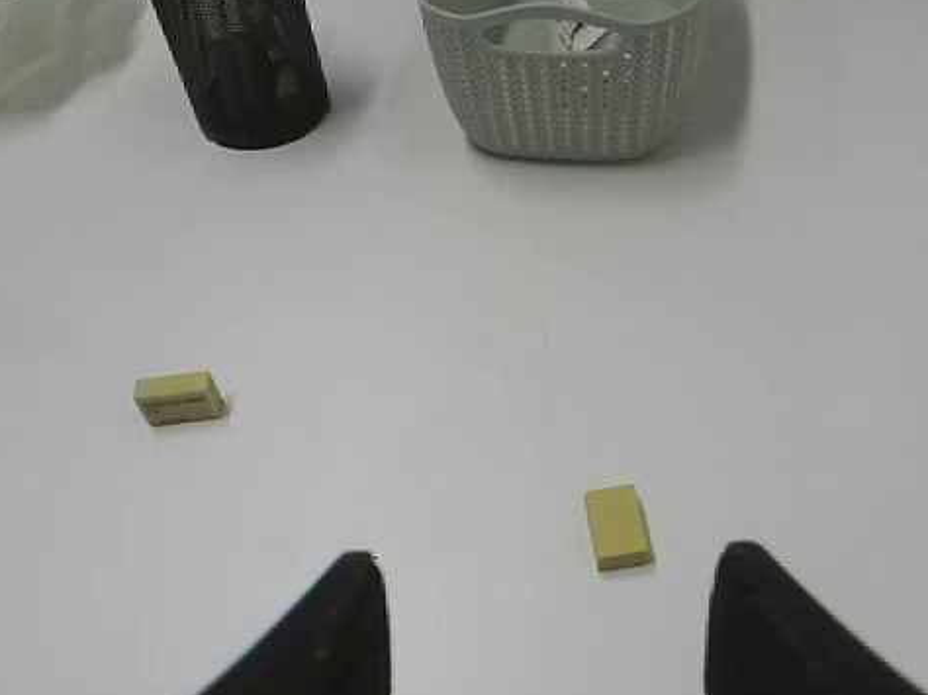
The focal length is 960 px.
Measured from the camera, the closer of the yellow eraser at (615, 508) and the pen holder at (239, 42) is the yellow eraser.
In reality, the yellow eraser at (615, 508) is 2 centimeters wide.
Physically, the yellow eraser at (615, 508) is about 3 centimeters in length.
From where the picture was taken, the basket at (605, 104) is about 49 centimeters away.
